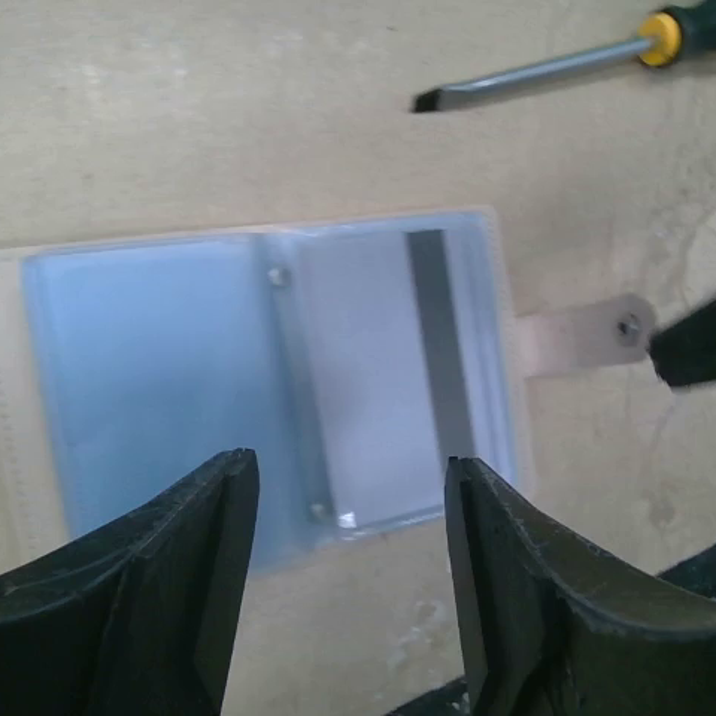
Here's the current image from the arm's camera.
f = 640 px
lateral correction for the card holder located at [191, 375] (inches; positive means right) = -2
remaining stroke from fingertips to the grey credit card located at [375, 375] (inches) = 2
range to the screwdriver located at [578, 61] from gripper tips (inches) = 7
